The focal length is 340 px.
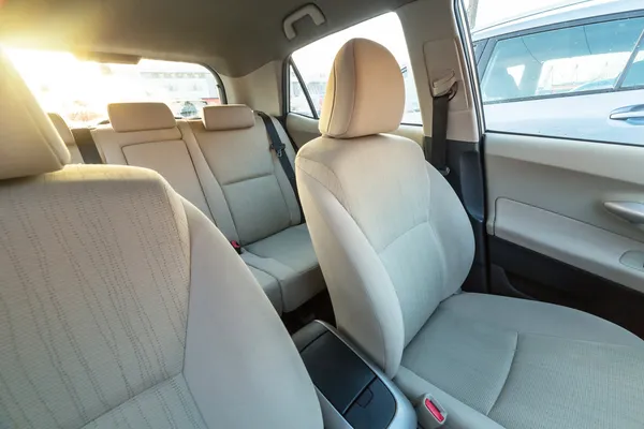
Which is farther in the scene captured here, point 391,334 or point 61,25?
point 61,25

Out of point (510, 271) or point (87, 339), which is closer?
point (87, 339)

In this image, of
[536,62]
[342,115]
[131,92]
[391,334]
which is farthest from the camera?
[131,92]

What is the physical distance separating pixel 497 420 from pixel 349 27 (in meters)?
1.82

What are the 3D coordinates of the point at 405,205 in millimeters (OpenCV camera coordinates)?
(272, -30, 1111)

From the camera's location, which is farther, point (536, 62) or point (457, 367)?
point (536, 62)

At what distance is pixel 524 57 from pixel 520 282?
0.93 metres

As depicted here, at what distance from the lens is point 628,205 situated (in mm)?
1088

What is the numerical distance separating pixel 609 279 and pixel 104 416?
55.7 inches

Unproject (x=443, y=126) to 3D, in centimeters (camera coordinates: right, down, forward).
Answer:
(53, -39, 149)

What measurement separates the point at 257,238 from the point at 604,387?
1.64 metres

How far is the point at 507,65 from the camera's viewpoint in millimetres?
1452

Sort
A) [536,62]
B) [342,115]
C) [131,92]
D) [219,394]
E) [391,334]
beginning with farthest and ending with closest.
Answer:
[131,92]
[536,62]
[342,115]
[391,334]
[219,394]

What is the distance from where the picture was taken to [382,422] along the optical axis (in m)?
0.74

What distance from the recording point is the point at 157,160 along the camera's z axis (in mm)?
1811

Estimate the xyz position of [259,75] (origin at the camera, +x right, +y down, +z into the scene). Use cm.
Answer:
(-46, -102, 250)

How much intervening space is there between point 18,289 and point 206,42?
2.17 meters

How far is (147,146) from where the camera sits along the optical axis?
181cm

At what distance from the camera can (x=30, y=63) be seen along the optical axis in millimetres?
1883

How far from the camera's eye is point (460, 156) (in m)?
1.50

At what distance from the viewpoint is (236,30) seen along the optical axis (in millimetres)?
2090

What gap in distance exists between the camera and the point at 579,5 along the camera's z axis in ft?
4.00

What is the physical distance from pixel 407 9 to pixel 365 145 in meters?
0.80
